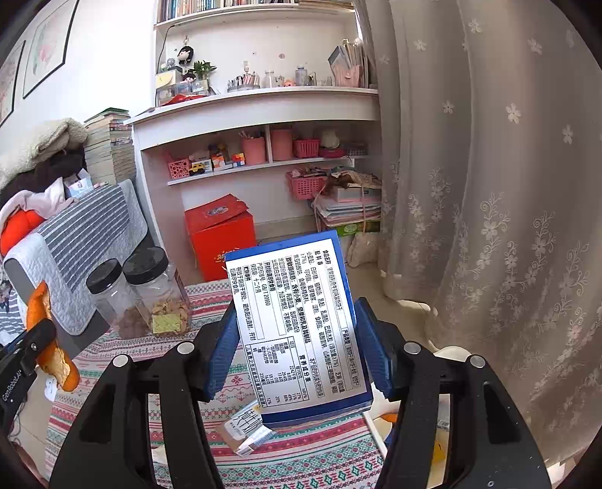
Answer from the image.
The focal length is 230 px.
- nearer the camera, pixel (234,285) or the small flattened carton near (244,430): pixel (234,285)
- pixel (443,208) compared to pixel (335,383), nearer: pixel (335,383)
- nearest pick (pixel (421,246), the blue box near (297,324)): the blue box near (297,324)
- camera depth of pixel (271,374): 0.097 m
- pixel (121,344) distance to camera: 0.364 m
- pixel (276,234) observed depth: 1.316 m
